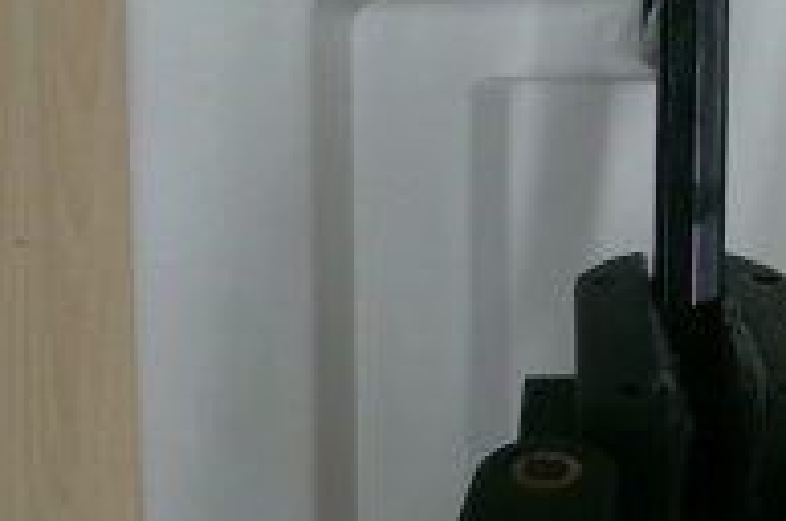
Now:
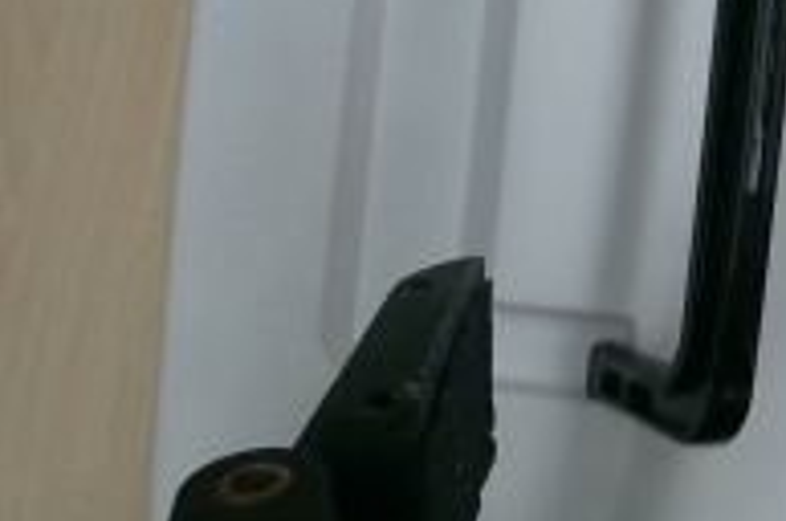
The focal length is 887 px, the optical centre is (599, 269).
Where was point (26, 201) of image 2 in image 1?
[90, 245]
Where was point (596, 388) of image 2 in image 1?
moved
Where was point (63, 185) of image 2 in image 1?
[121, 227]
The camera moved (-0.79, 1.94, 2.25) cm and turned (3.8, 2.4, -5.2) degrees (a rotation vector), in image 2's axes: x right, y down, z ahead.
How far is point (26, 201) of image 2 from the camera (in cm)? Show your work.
Match in image 1: (90, 245)
Lens distortion: small
Without the rotation = (90, 245) rotated by (-3.8, -2.4, 5.2) degrees = (42, 255)
Disparity in y = 255 - 201 = 54 px
Pixels from centre = 255 - 269 = -14 px
Depth = (focal length · move down - pixels from centre · move ahead) / disparity = (887 · 1.94 - (-14) · 2.25) / 54 = (1720.78 - (-31.5)) / 54 = 1752.28 / 54 = 32.4 cm
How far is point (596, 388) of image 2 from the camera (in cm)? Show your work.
Match in image 1: it moved, so can't triangulate
Estimated depth ≈ 16.0 cm
